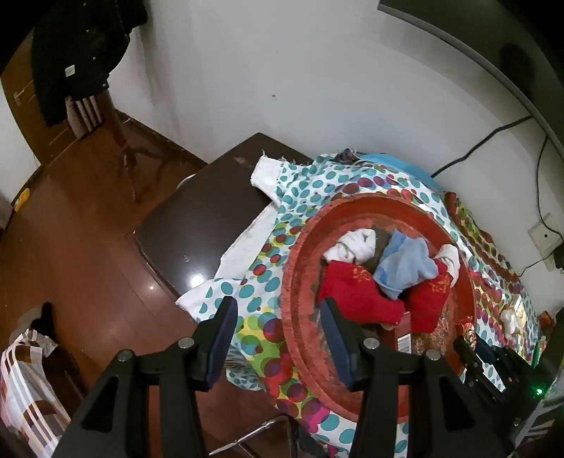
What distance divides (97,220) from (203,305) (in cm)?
111.1

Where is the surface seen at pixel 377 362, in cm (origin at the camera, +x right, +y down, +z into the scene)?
(3.6, 4.3, 6.4)

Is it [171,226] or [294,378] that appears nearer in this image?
[294,378]

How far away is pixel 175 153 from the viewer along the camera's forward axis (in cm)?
114.4

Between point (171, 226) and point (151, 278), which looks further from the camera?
point (151, 278)

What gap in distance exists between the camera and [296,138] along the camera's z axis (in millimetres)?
573

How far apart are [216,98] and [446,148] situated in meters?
0.725

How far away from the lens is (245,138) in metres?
0.705

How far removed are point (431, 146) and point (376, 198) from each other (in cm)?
21.5

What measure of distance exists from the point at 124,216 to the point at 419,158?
50.88 inches

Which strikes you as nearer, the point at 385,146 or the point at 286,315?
the point at 286,315

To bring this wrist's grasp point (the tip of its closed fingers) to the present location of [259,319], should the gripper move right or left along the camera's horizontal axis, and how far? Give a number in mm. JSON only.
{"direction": "left", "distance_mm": 22}

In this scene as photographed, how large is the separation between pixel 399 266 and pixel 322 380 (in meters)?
0.160

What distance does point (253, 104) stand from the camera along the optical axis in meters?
0.563

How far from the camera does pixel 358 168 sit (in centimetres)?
38.2

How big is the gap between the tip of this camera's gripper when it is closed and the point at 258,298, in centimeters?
14.6

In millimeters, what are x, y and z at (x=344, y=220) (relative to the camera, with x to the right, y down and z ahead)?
(101, -34, 316)

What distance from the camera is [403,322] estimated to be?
214 mm

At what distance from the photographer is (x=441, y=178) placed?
1.184ft

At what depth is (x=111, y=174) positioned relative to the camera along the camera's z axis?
3.578ft

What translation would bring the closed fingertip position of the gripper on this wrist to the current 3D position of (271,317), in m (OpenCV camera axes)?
(-0.007, 0.053, 0.115)

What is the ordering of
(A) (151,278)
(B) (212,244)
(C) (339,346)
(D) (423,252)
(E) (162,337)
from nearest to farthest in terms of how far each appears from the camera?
(C) (339,346)
(D) (423,252)
(B) (212,244)
(E) (162,337)
(A) (151,278)

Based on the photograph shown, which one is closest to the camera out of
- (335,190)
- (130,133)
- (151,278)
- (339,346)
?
(339,346)

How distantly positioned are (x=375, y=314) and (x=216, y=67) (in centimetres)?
78.0

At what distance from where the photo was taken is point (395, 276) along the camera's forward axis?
0.216 m

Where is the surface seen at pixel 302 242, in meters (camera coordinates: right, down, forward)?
(0.029, -0.001, 0.252)

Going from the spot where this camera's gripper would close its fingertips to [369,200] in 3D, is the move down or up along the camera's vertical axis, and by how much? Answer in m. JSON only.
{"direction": "up", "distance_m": 0.100}
